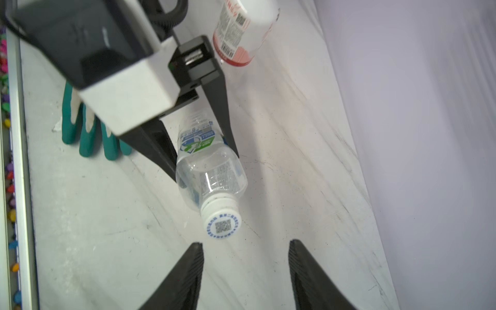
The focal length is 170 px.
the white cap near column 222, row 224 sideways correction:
Left 1.7cm
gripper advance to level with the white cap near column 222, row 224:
2.7cm
